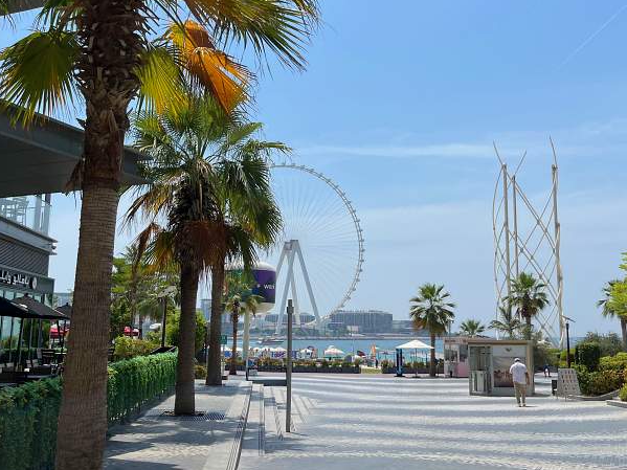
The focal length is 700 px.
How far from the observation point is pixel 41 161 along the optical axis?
14983 millimetres

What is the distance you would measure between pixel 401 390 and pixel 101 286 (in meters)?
26.2

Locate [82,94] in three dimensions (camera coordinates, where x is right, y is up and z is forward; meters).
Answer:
(-2.39, 1.45, 7.28)

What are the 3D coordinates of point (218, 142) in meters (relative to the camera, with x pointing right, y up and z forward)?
(-2.17, 2.10, 16.05)

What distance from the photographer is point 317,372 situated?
50866mm

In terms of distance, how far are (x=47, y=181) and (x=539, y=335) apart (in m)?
45.6

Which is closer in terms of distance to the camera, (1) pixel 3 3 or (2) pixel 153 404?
(1) pixel 3 3

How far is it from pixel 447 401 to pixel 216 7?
21108 mm

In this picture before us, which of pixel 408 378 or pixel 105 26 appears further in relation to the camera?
pixel 408 378

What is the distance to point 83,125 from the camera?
7.23 m

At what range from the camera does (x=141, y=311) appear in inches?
2331

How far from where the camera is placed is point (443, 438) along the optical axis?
48.2ft

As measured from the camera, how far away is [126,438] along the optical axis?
1262 centimetres

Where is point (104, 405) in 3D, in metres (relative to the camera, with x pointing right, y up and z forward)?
(-2.00, -1.63, 6.77)

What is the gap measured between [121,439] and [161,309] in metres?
46.5

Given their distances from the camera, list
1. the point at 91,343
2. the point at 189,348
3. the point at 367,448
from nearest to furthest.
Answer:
1. the point at 91,343
2. the point at 367,448
3. the point at 189,348

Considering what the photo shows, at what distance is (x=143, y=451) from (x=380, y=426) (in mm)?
7164

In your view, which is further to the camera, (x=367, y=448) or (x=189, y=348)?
(x=189, y=348)

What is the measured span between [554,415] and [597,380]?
285 inches

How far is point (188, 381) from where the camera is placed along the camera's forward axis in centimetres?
1584

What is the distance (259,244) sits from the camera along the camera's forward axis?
16.9 m

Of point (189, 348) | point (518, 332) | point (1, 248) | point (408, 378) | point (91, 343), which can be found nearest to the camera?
point (91, 343)

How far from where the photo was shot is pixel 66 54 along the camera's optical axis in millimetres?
7921
